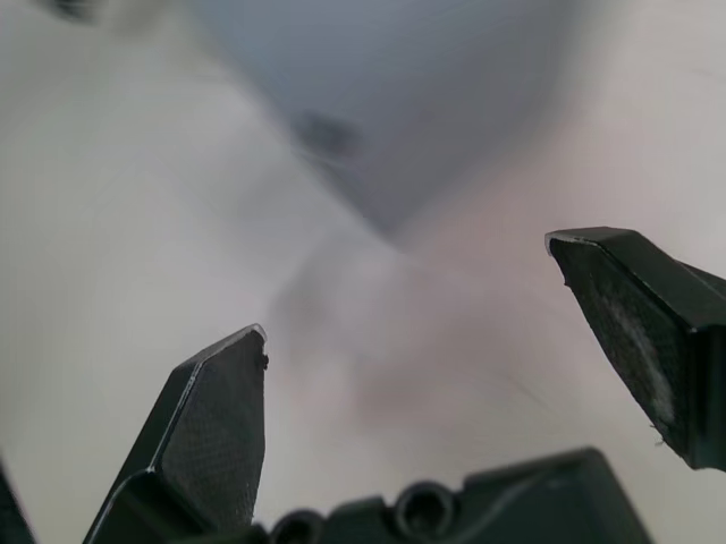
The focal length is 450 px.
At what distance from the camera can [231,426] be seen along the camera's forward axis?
0.08 meters

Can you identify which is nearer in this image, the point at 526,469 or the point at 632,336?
the point at 526,469

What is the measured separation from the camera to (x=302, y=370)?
10.6 centimetres

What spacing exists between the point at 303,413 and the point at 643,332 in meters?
0.07

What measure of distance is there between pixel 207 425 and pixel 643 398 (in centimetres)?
7.4

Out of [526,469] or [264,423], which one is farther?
[264,423]

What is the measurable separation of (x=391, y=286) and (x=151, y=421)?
62mm

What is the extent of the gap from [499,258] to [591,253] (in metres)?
0.03

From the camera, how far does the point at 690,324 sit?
0.198 feet

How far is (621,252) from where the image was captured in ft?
0.25

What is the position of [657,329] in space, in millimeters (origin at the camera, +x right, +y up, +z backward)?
(45, -9, -67)

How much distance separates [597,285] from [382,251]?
51 mm

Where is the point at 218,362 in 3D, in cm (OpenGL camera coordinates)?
(-2.8, -1.8, -8.6)

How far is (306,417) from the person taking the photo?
101 mm

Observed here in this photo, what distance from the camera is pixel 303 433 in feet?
0.33

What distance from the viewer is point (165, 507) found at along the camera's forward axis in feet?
0.21

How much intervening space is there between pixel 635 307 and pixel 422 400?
51mm

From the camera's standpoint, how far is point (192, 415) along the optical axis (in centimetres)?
7.3

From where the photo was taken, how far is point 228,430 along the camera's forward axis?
0.264 feet

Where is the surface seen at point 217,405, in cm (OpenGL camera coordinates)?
(-2.6, -2.5, -8.0)
